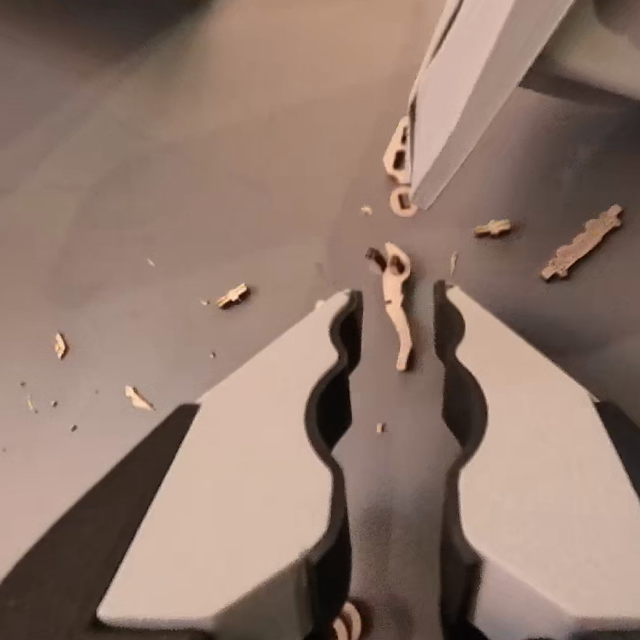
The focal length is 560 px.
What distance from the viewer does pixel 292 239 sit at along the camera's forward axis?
0.196 m

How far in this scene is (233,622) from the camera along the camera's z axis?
63mm

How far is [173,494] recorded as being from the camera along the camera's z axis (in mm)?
80

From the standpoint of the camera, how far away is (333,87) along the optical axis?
21.2 centimetres

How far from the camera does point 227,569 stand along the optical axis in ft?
0.224

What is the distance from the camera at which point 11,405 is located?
0.206 m

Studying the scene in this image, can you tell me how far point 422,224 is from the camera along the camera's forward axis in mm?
184

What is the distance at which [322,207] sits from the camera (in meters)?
0.197
